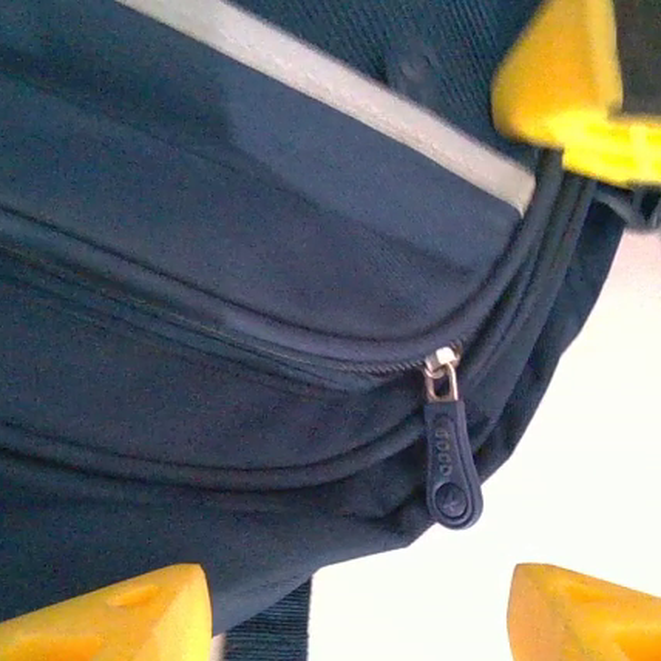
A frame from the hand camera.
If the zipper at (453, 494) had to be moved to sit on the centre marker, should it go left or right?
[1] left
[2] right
1
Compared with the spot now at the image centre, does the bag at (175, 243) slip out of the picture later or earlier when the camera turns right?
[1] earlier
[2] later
1
